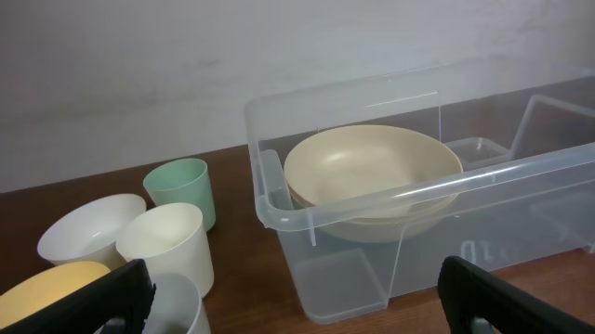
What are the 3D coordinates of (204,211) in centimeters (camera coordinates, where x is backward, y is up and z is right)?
(-37.8, -5.4, -11.9)

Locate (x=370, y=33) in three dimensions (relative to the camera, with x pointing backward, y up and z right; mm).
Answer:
(-579, 259, 138)

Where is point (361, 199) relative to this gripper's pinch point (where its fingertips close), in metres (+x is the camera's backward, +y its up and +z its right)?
(-0.099, 0.013, 0.041)

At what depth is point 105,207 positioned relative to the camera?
419 millimetres

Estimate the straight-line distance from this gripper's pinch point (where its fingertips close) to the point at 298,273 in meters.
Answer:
0.137

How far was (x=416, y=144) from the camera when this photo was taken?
0.407m

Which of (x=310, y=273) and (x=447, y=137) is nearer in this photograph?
(x=310, y=273)

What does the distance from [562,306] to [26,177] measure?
84.6 centimetres

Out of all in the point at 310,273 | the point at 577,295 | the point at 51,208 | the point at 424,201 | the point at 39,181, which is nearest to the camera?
the point at 424,201

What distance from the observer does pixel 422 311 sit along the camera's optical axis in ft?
0.865

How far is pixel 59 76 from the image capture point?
1.726ft

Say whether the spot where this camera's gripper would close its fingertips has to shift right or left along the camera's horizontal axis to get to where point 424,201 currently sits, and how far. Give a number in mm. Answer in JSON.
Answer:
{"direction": "right", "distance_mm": 83}

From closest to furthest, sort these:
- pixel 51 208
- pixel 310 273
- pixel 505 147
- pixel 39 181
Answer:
pixel 310 273
pixel 505 147
pixel 51 208
pixel 39 181

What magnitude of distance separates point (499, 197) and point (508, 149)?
28.3 centimetres

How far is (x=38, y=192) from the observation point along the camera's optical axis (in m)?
0.581

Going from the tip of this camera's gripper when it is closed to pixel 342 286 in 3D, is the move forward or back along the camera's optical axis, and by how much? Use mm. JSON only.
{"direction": "forward", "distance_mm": 147}

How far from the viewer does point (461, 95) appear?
0.458 metres

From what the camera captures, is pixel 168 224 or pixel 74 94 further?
pixel 74 94

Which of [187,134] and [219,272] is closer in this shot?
[219,272]

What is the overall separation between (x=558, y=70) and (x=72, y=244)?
645mm

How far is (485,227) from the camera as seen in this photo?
0.802ft

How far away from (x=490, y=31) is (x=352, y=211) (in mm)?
638

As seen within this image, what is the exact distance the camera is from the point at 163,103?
575 millimetres

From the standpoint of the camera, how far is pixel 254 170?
0.765 feet

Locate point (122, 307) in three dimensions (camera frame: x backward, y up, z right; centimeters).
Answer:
(-8.0, -3.8, -4.7)

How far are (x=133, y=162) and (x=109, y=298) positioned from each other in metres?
0.620

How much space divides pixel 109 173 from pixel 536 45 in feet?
3.110
